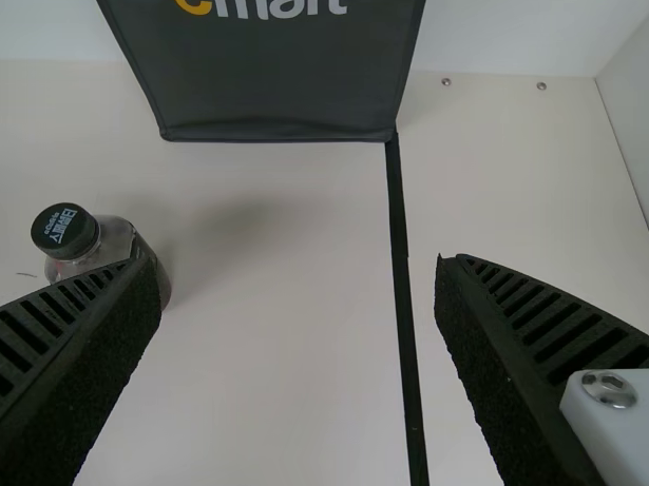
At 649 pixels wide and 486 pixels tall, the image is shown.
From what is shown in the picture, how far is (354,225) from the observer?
48.7 cm

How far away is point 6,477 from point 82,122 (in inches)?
22.73

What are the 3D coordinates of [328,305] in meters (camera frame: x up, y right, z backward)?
(-0.067, 0.005, -0.445)

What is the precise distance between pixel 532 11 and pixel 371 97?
0.805ft

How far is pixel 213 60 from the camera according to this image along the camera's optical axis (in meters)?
0.41

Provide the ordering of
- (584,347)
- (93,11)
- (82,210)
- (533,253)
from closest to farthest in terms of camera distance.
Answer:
1. (584,347)
2. (82,210)
3. (533,253)
4. (93,11)

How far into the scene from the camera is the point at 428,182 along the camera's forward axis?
0.52 metres

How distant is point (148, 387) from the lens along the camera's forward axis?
1.325 feet

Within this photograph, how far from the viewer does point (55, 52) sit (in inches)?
22.45

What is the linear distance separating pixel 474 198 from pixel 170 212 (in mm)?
366

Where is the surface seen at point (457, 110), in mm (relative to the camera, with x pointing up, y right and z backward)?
(183, 183, -567)

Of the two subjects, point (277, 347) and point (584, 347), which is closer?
point (584, 347)

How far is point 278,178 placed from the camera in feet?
1.67

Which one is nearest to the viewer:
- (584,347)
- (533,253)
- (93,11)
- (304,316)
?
(584,347)

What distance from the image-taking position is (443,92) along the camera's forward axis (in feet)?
1.90

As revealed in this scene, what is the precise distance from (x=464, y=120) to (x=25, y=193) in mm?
562

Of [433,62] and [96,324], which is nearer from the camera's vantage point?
[96,324]

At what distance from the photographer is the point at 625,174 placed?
0.53m

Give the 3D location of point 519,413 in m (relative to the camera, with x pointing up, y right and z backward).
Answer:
(-0.029, 0.033, -0.069)

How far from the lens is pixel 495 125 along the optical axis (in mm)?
558

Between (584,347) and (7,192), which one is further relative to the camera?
(7,192)

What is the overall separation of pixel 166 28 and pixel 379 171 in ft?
0.92

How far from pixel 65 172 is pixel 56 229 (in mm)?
258
